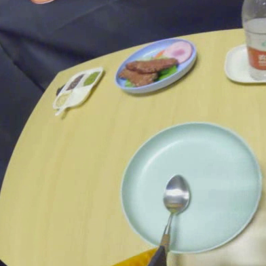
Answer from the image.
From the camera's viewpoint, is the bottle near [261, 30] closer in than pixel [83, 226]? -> yes
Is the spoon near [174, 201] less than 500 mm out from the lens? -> yes
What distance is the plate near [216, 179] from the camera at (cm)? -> about 27 cm
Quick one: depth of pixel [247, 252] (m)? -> about 0.20 m
